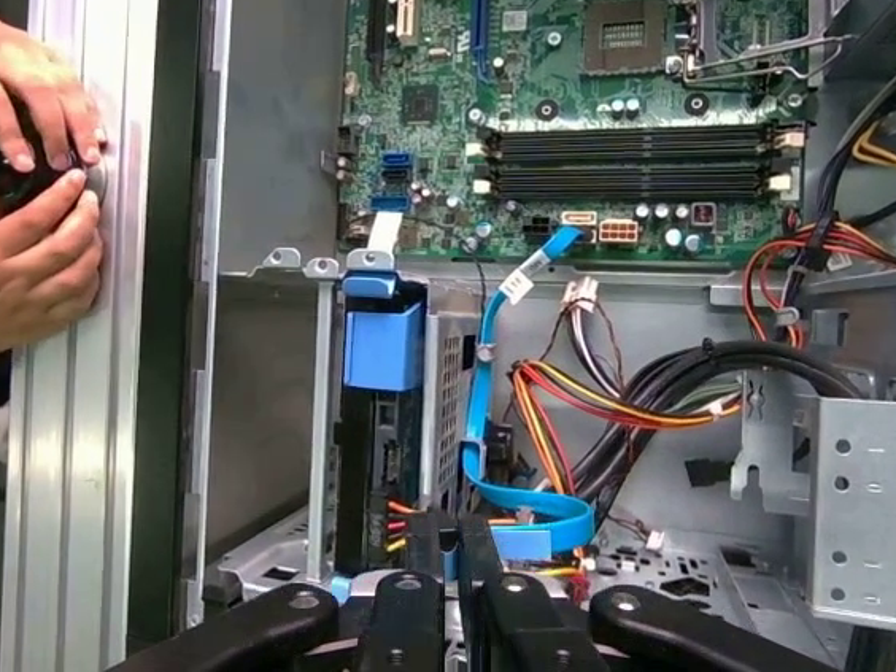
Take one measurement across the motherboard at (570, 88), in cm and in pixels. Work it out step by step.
True size ≈ 24.3 cm
Endpoints: (343, 88), (809, 88)
Size in the image = 809 − 343 = 466 px
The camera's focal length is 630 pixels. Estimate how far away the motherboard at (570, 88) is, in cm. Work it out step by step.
Distance = focal length × true size ÷ size in the image = 630 × 24.3 ÷ 466 = 32.9 cm
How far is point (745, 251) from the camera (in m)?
0.309
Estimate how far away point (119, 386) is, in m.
0.442
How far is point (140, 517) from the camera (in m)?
0.225
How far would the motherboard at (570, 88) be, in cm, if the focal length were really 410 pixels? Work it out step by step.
Distance = focal length × true size ÷ size in the image = 410 × 24.3 ÷ 466 = 21.4 cm
